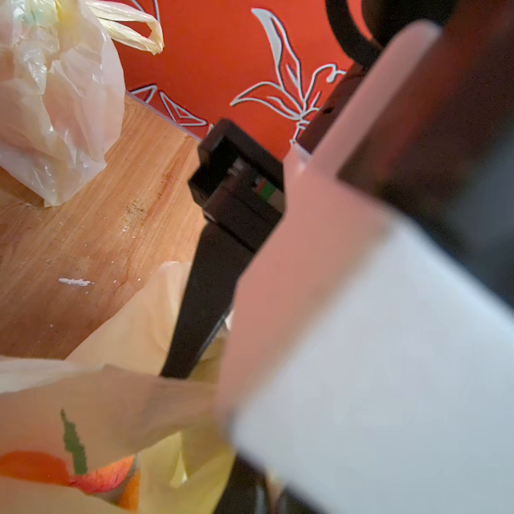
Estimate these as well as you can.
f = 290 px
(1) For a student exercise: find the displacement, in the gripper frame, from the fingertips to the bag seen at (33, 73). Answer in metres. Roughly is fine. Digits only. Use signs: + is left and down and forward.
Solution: 0.23, -0.10, 0.25
